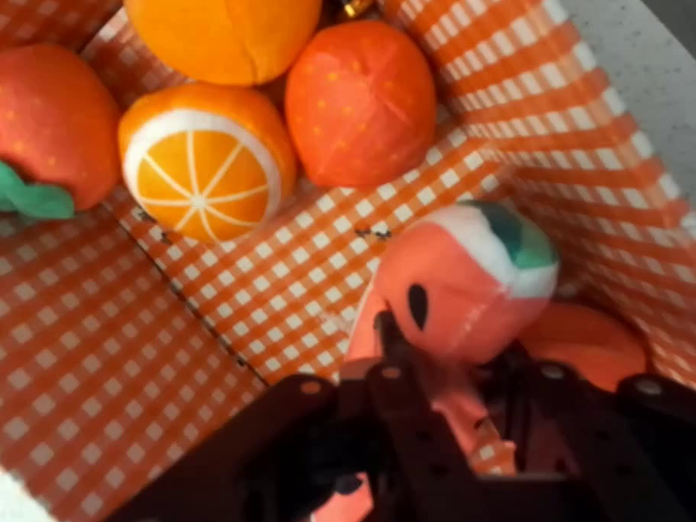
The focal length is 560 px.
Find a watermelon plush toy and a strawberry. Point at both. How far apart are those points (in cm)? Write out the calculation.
Watermelon plush toy: pixel (460, 284), depth ≈ 14.4 cm
Strawberry: pixel (34, 126), depth ≈ 16.2 cm
Offset in the image plane ≈ 12.7 cm
Depth offset = 16.2 - 14.4 = 1.8 cm
Distance = √(offset in the image plane² + depth offset²) = √(12.7² + 1.8²) = 12.8 cm
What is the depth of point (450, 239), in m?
0.15
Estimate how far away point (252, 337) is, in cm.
24.2
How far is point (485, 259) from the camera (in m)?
0.14
